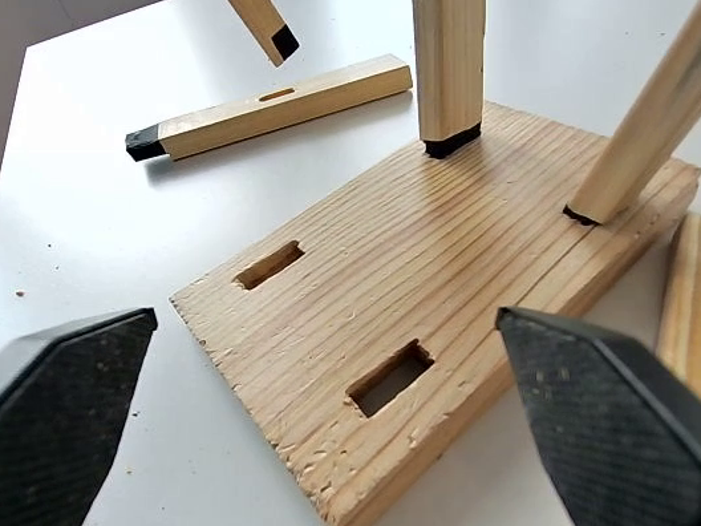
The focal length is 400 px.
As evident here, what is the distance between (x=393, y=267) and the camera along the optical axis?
0.612ft

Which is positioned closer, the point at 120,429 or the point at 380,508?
the point at 120,429

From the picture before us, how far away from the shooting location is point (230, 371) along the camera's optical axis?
16.2cm

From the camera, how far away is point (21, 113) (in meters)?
0.469

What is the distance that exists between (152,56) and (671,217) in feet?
1.836

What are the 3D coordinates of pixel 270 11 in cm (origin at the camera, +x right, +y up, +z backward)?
(-5.6, 17.4, -29.5)

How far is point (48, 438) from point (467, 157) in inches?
8.84

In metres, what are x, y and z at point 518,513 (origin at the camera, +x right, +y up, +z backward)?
(0.058, -0.086, -0.133)

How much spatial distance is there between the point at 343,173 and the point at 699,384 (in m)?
0.220

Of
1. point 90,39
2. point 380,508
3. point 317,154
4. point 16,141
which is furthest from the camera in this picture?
point 90,39

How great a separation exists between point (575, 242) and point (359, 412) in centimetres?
11.9

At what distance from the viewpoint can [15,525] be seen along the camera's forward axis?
5.2 cm

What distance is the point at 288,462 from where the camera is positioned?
134mm

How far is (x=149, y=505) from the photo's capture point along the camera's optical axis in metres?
0.152

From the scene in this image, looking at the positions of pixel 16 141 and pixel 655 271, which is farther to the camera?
pixel 16 141

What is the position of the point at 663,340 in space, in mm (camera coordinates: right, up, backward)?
(117, -29, -152)

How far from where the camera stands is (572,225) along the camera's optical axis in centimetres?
18.6

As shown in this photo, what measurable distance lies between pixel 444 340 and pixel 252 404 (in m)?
0.078

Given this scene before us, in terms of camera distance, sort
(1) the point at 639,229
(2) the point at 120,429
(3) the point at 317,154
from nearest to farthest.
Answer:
(2) the point at 120,429 → (1) the point at 639,229 → (3) the point at 317,154

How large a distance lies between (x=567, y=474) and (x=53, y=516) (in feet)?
0.280

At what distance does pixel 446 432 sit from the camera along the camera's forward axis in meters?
0.141

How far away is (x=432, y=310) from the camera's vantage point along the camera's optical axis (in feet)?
0.548

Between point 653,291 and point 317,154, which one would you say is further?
point 317,154
